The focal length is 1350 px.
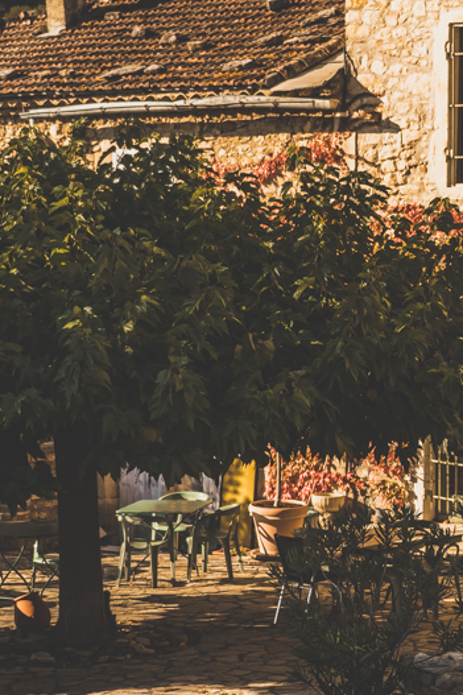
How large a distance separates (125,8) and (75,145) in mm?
10245

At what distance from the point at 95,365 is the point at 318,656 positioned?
8.09 ft

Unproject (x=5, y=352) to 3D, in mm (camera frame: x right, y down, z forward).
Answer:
(-1564, 33, 9443)

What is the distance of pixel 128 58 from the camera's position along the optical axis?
60.1ft

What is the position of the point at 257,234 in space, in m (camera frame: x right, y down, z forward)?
(0.21, -0.92, 10.85)

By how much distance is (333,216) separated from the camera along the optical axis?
1079 cm

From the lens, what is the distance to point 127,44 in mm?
18875

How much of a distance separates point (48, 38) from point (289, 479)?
7971mm

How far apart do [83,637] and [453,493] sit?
544 centimetres

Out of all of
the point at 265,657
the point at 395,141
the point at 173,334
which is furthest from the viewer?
the point at 395,141

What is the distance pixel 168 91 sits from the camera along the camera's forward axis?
650 inches

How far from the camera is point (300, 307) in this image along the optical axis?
10.4 meters

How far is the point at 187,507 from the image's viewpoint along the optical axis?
14601 mm

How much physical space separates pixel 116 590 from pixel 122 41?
836 centimetres

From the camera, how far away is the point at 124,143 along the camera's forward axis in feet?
35.0

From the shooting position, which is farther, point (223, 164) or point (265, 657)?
point (223, 164)

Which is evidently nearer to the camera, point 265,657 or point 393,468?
point 265,657

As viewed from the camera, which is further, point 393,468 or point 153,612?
point 393,468

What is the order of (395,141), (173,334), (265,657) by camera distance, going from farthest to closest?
(395,141) → (265,657) → (173,334)

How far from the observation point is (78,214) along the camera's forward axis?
9917mm

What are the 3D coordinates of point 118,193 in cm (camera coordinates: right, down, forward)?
(-89, -122, 1063)

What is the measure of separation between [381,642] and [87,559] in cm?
404

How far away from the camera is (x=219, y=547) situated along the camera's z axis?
52.9 ft
